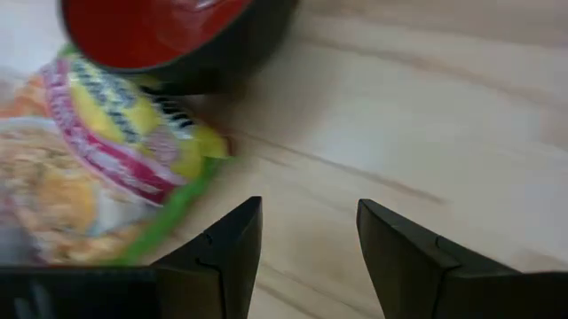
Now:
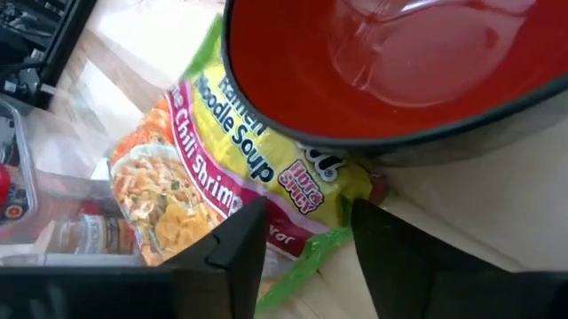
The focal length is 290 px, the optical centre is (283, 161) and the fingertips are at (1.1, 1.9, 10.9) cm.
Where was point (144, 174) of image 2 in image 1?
[14, 144]
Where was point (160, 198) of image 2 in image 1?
[34, 166]
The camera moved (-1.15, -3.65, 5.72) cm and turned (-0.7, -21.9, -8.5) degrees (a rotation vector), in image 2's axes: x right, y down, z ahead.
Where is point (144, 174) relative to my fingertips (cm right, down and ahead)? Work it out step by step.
Same point in image 1: (14, 144)
Lens distortion: small
With the camera's turn undone = (14, 144) rotated by (0.7, 21.9, 8.5) degrees = (176, 120)
Parallax in y = 120 - 174 = -54 px
Pixels from centre = 120 - 161 = -41 px
Depth = (focal length * move down - pixels from centre * move ahead) / parallax = (290 * (-3.65) - (-41) * 5.72) / (-54) = (-1058.5 - (-234.52)) / (-54) = -823.98 / (-54) = 15.3 cm
Right of the camera = (x - centre x) * depth / focal length = (144 - 283) * 15.3 / 290 = -7.3 cm
Down from the camera = (y - centre y) * depth / focal length = (174 - 161) * 15.3 / 290 = 0.7 cm
Offset = (right, down, depth) - fingertips = (-7.3, 0.7, 15.3) - (1.1, 1.9, 10.9) = (-8.4, -1.2, 4.4) cm
Between the fingers? no
